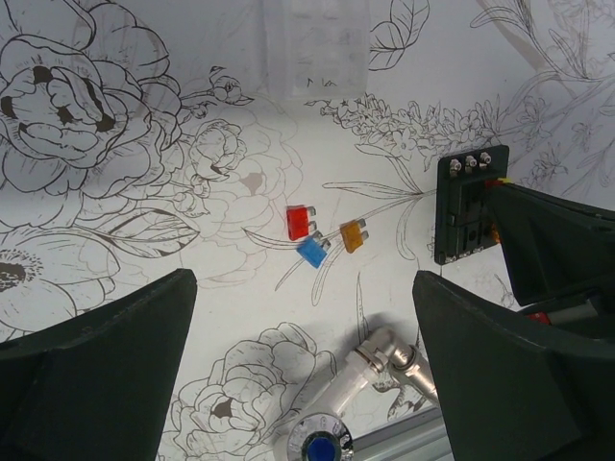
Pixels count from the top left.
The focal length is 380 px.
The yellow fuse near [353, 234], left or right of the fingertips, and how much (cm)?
right 3.6 centimeters

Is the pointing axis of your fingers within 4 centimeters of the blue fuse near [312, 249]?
no

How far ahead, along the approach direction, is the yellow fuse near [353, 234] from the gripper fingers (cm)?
7.7 centimeters

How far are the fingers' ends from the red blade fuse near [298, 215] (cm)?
8.4 centimeters

